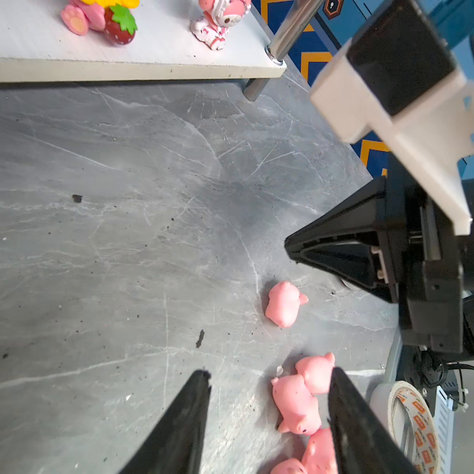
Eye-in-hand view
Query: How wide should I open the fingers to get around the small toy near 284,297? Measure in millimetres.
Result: I'd say 34 mm.
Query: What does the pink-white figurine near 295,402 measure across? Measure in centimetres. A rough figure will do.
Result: 3 cm, roughly.
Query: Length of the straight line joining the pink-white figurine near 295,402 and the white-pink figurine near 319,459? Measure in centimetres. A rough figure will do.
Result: Approximately 4 cm.
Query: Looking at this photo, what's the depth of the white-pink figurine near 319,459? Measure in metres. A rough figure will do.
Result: I'd say 0.21 m.
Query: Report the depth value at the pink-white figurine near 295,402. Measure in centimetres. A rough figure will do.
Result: It's roughly 22 cm from the lens.
